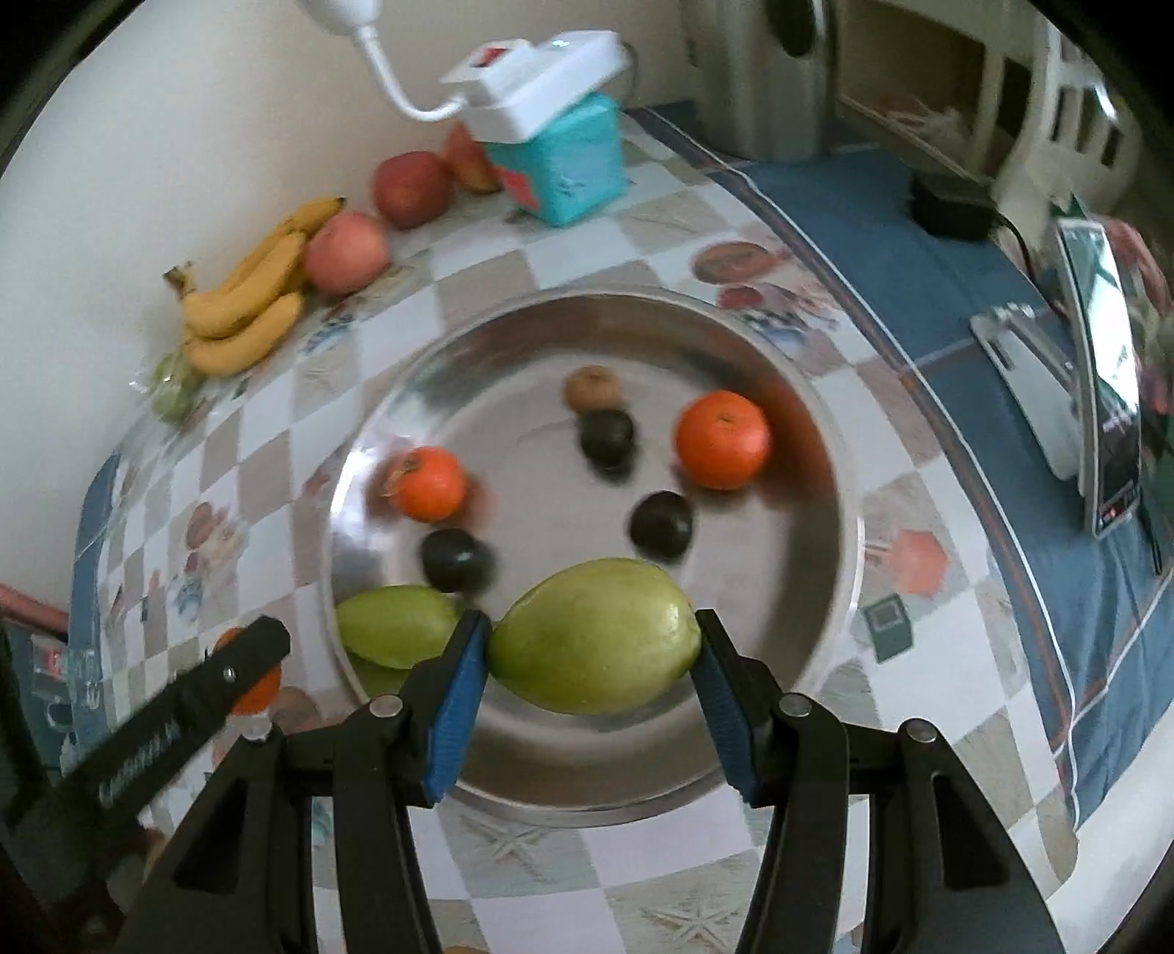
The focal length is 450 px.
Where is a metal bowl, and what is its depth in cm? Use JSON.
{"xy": [772, 558], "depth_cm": 17.3}
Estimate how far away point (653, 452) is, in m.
0.20
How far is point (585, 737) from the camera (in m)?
0.17
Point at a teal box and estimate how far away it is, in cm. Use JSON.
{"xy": [569, 170], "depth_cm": 23.5}
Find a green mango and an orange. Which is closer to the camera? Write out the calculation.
Green mango: at (605, 634), depth ≈ 9.9 cm
Orange: at (723, 432), depth ≈ 16.5 cm
Depths: 9.9 < 16.5
Answer: green mango
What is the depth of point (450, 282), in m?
0.28
